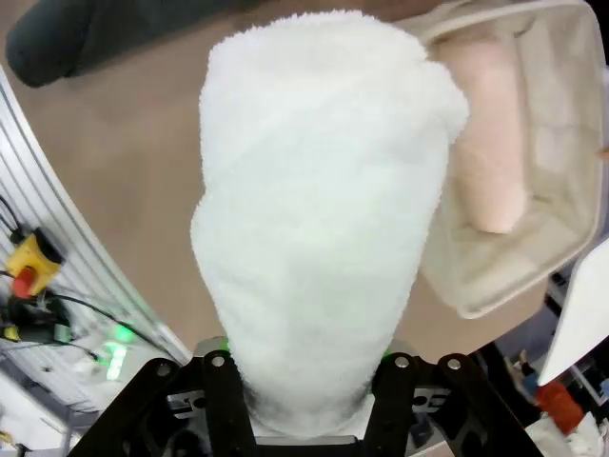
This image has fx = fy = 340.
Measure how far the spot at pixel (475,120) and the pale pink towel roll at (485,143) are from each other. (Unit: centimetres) Approximately 3 centimeters.
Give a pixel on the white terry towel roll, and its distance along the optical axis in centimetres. (324,219), 8 centimeters
